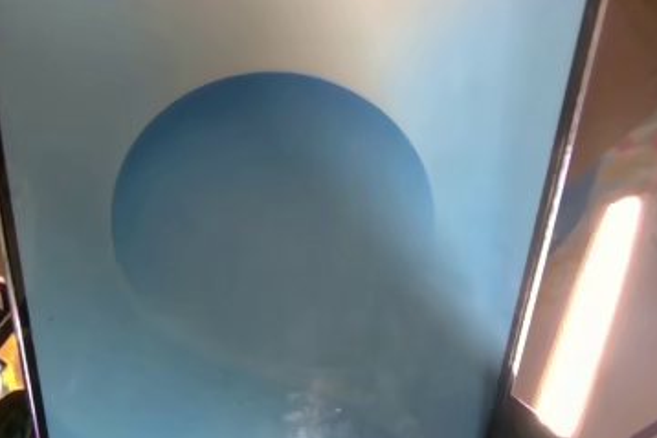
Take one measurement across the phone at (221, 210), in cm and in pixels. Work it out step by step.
True span ≈ 7.0 cm
Edges: (0, 210), (551, 210)
Span in pixels = 551 - 0 = 551 px
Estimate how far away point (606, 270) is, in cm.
236.0
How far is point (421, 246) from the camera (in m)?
0.077
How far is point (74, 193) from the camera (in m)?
0.075
